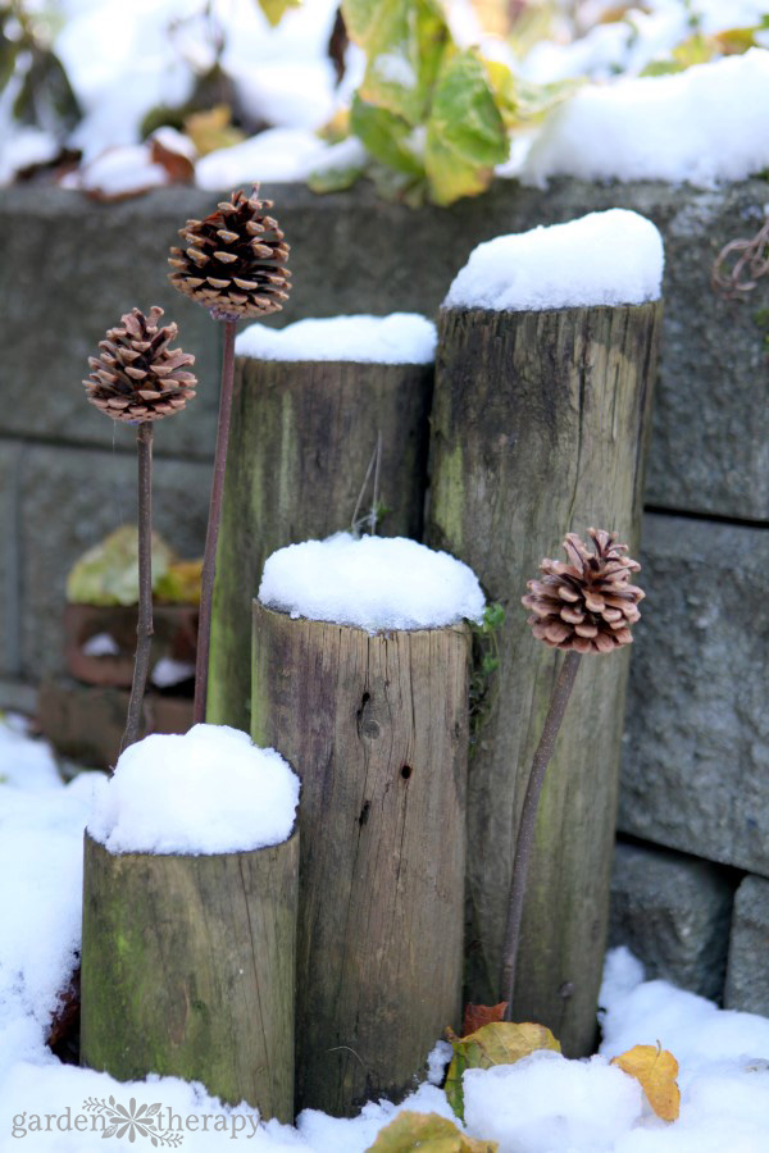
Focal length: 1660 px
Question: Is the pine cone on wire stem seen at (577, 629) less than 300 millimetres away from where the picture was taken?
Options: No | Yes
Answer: No

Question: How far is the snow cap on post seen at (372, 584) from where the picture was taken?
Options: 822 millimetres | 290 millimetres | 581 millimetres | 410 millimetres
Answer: 822 millimetres

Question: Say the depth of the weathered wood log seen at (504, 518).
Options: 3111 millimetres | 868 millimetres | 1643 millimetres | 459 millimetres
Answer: 868 millimetres

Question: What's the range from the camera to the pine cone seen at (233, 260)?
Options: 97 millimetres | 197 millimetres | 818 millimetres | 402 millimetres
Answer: 818 millimetres

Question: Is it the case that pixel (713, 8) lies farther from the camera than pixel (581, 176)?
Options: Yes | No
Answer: Yes

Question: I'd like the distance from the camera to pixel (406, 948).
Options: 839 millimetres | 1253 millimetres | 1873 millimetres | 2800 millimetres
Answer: 839 millimetres

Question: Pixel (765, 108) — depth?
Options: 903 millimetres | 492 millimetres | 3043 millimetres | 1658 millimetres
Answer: 903 millimetres

